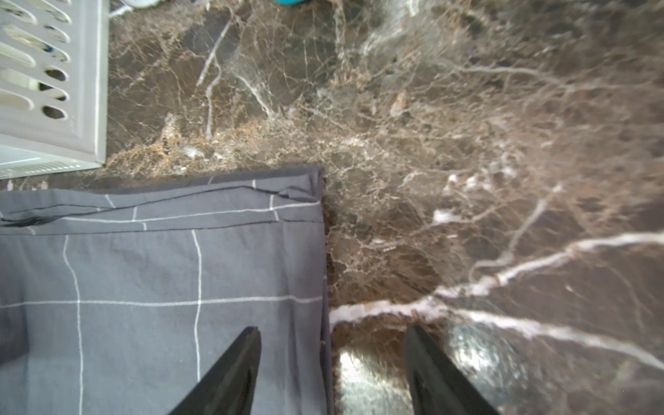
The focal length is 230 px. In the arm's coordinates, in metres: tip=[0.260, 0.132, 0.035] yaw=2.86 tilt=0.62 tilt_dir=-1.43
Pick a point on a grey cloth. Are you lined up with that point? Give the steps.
Grey cloth: at (139, 275)
Spot straight below the gripper: (344, 318)
Offset right in the picture ≈ -0.129 m
Offset up in the picture ≈ 0.015 m
Picture right, in the arm's axes = (cos(yaw), sin(yaw)) = (cos(2.86), sin(2.86)) = (-0.961, 0.278)
Picture up, in the arm's axes = (-sin(yaw), cos(yaw)) = (-0.278, -0.961)
Move = offset right × picture right + offset up × picture up = -0.129 × (-0.961, 0.278) + 0.015 × (-0.278, -0.961) = (0.120, -0.050) m
New position = tip + move = (0.260, 0.132) + (0.120, -0.050) = (0.380, 0.082) m
Length of the move = √(0.120² + (-0.050)²) = 0.130 m
Lined up (within 0.02 m)? 0.130 ≥ 0.02, so no
